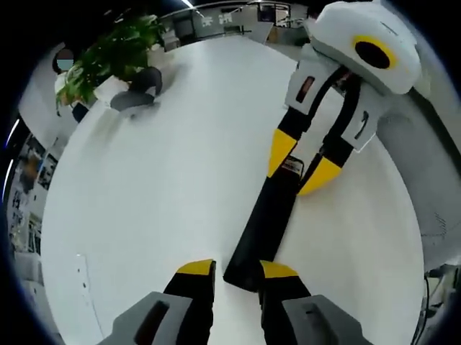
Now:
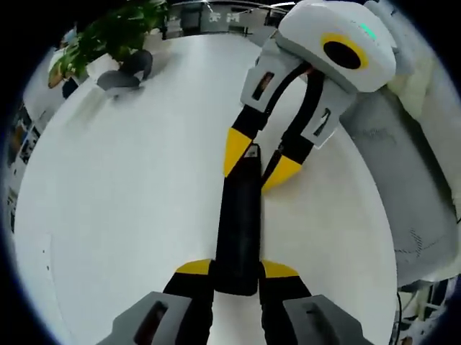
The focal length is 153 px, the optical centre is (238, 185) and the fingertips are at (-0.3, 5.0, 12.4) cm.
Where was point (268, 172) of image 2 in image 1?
[307, 176]
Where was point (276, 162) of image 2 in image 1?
[315, 165]
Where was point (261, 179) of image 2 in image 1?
[300, 182]
